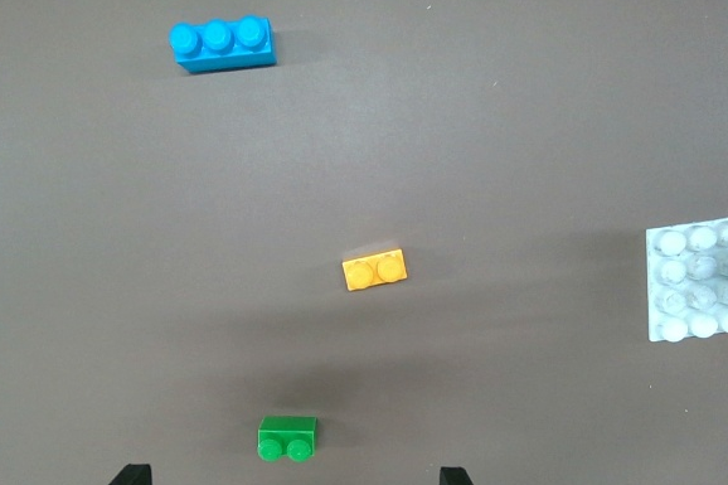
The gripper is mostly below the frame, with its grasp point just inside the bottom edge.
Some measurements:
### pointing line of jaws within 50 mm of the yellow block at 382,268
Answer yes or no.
No

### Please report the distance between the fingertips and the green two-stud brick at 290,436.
About 38.6 cm.

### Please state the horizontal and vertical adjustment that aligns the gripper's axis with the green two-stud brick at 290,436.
Move 3.3 cm to the left and 12.7 cm down.

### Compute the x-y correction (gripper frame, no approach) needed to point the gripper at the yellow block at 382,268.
To line the gripper up with the yellow block at 382,268 in its own frame, it should move 6.3 cm to the right and 5.8 cm up.

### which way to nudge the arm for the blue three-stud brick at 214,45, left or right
Left for the blue three-stud brick at 214,45.

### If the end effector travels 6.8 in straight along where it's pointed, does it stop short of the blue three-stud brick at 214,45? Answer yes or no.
Yes

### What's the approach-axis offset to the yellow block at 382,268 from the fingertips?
The yellow block at 382,268 is 33.2 cm ahead.

